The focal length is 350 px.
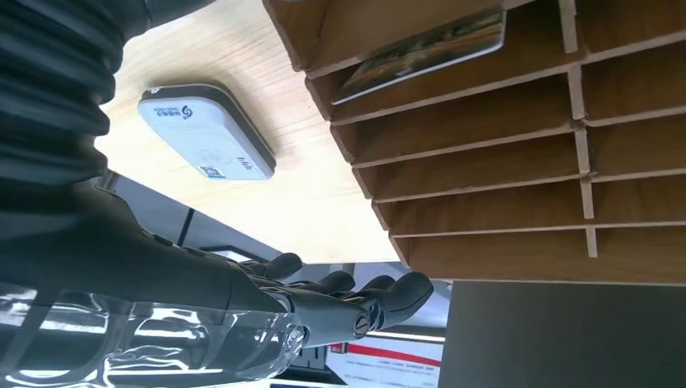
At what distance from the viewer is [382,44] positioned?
13.6cm

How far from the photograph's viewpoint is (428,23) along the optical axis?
127 millimetres

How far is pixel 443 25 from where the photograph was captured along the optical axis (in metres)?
0.126

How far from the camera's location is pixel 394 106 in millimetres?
149

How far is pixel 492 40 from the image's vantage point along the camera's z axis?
93 millimetres

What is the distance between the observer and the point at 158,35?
0.265 m

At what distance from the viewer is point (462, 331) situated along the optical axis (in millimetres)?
261

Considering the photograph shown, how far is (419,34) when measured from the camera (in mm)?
132

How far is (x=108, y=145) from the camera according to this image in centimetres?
42.9
